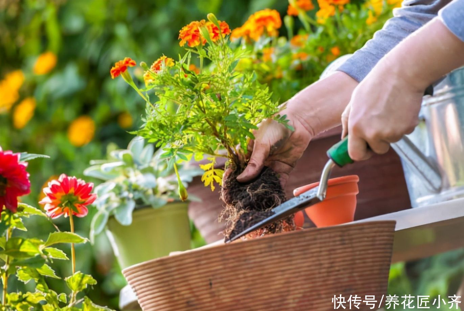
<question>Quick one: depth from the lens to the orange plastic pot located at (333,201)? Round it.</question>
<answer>111 cm</answer>
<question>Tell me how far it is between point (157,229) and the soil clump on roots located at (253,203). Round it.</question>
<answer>58 cm</answer>
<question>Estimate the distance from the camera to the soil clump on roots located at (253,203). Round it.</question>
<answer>107 cm</answer>
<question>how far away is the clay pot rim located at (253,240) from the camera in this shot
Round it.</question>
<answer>88 cm</answer>
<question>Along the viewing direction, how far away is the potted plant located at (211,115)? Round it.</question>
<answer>102 cm</answer>
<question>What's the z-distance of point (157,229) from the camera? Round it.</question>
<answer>162 cm</answer>
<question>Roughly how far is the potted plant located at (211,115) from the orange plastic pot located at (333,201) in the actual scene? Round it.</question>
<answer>22 cm</answer>
